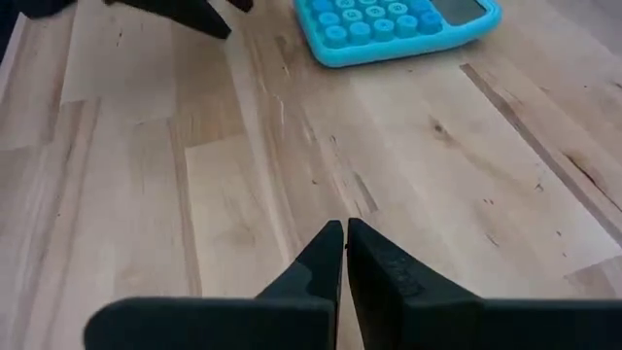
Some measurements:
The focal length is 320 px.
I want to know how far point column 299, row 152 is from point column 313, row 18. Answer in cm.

The distance is about 12.7 cm.

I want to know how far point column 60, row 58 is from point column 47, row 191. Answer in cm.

The distance is about 14.1 cm.

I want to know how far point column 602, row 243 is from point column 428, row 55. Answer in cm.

The distance is about 17.7 cm.

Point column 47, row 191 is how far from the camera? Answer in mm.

It's about 195 mm away.

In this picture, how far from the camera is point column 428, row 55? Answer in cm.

That's 26.3 cm.

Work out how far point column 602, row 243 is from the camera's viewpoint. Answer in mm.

172 mm.

